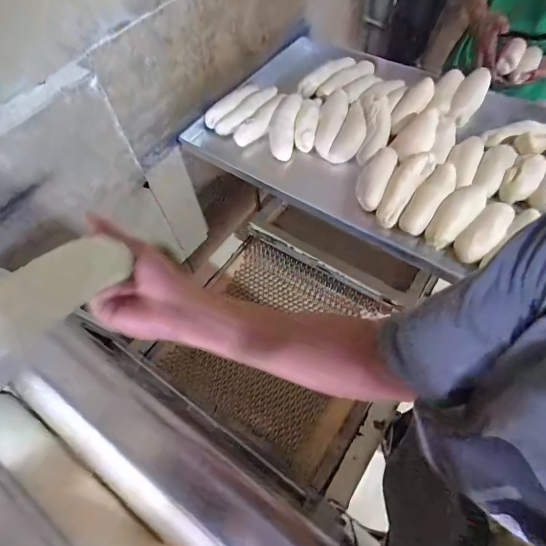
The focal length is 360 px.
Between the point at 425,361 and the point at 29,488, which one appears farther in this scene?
the point at 29,488

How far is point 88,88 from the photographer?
1.804 feet

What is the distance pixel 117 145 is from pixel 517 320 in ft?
2.136

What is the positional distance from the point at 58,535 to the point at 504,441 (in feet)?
1.307

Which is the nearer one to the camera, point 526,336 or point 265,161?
point 526,336

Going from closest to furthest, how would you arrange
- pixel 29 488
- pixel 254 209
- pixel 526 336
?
pixel 526 336
pixel 29 488
pixel 254 209

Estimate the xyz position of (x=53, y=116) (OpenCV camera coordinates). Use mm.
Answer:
(-331, -235, 542)

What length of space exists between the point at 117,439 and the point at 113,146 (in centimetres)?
48.9

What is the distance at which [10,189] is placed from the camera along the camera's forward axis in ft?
1.720

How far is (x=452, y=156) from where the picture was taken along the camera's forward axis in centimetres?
71.1

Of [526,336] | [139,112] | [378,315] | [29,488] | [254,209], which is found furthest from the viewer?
[254,209]

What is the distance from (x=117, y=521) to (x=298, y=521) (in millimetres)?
186

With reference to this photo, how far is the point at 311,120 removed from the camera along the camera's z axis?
0.731 m

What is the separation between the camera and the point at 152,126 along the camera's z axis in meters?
0.679

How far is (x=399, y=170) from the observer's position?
0.619 m

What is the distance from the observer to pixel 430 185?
63.1cm

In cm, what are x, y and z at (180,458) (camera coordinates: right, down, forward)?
(-9.5, 19.2, 37.2)

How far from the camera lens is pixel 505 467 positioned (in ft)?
0.738

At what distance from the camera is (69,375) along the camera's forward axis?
429 mm

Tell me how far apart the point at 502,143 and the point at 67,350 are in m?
0.772

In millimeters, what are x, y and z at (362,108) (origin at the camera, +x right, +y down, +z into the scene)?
(179, -330, 721)

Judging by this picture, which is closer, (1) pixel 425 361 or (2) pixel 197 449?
(1) pixel 425 361
